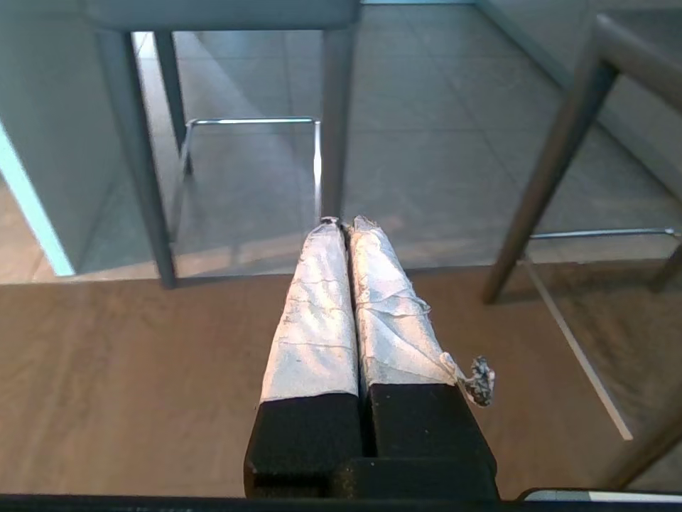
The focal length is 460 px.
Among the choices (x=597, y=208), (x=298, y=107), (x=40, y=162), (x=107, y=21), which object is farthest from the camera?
(x=298, y=107)

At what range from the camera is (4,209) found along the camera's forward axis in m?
1.115

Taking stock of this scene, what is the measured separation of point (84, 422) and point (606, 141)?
160.5 cm

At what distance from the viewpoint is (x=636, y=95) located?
137.7 centimetres

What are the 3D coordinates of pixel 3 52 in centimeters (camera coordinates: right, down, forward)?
(-57.1, -34.5, 72.6)

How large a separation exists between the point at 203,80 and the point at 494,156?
3.545ft

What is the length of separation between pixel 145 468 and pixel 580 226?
3.698ft

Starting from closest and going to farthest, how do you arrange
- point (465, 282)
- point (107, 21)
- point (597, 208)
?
1. point (107, 21)
2. point (465, 282)
3. point (597, 208)

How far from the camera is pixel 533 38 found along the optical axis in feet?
6.138

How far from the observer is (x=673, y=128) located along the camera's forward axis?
1252 mm

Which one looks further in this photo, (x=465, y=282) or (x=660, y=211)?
(x=660, y=211)

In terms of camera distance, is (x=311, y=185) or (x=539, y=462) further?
(x=311, y=185)

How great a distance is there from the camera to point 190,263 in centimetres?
102.8

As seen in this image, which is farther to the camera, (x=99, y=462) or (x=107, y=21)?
(x=99, y=462)

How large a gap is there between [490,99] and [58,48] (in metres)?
1.358

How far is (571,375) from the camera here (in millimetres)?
903

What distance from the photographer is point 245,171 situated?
1.295 metres

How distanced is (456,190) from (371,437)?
127.0 cm

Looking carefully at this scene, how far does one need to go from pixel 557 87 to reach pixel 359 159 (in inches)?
35.81

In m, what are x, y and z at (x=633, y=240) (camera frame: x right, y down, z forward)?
(0.713, -0.039, 1.179)

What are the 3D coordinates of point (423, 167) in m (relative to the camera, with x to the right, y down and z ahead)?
(0.236, -0.256, 1.358)

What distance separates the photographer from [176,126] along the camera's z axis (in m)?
1.146

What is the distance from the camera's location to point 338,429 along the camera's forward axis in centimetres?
7.2
